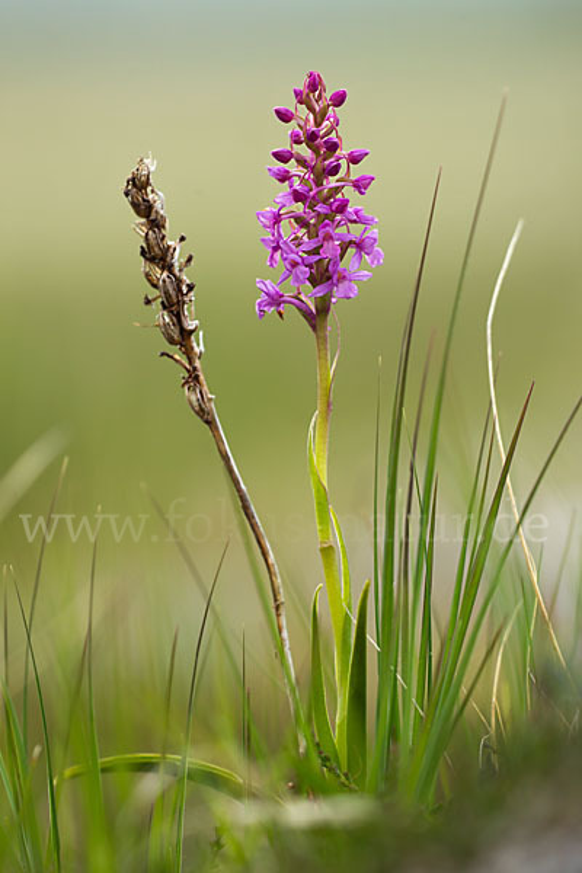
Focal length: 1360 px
Query: Looking at the picture, what's the actual width of the green flower stem seen at (326,515), in mm?
Result: 4 mm
Query: Please, the length of the green flower stem seen at (326,515)?
(A) 42 mm (B) 23 mm (C) 79 mm (D) 146 mm
Result: D
Query: Which is physically bigger? the green leaf seen at (325,546) or the withered flower spike seen at (194,376)
(A) the green leaf (B) the withered flower spike
Result: B
